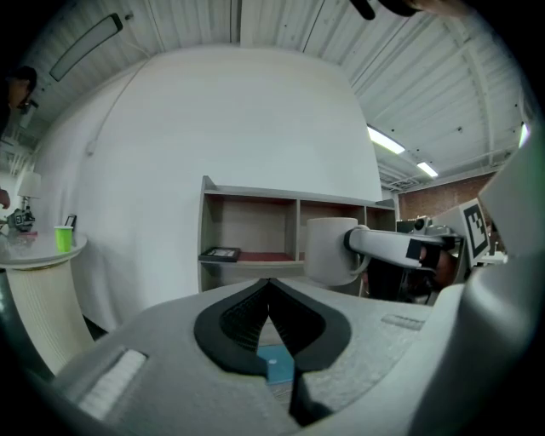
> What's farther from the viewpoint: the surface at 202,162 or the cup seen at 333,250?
the surface at 202,162
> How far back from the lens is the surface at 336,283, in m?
0.155 m
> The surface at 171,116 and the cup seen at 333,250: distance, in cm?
92.4 cm
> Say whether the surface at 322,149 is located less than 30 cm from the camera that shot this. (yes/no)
no
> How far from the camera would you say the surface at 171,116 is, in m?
0.486 m
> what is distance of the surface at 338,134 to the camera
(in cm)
63.8 cm
